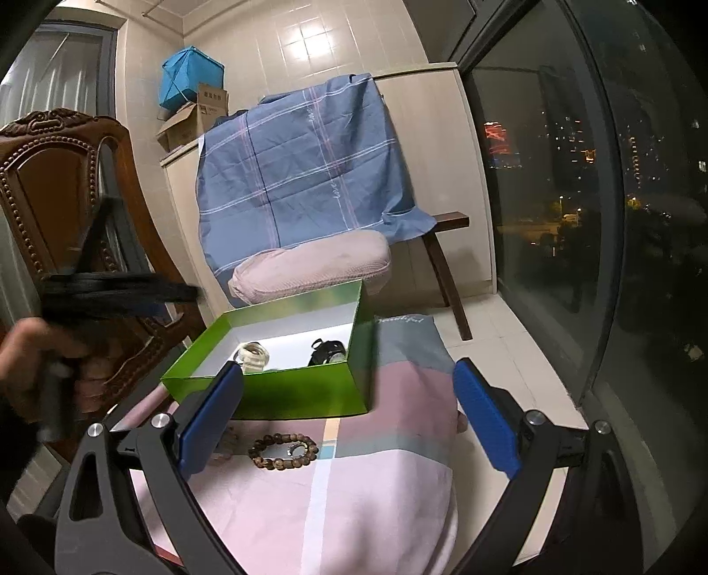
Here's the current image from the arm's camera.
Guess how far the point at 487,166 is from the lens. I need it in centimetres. Roughly 99 centimetres.
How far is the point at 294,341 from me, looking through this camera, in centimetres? Close to 44 centimetres.
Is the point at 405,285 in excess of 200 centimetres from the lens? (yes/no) no
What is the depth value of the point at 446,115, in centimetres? Somewhere near 93 centimetres.
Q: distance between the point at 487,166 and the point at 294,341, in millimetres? It's about 1077 millimetres.
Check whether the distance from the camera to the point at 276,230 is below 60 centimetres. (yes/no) no
